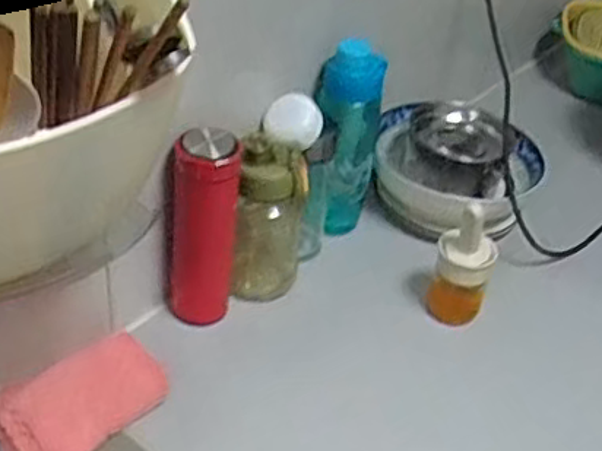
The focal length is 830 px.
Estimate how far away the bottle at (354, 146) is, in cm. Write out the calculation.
Edge pixels: (355, 37), (327, 234)
Physical size ≈ 23.8 cm
Size in pixels = √((355 − 327)² + (234 − 37)²) = 199 px
Distance = focal length × physical size / size in pixels = 830 × 23.8 / 199 = 99.3 cm
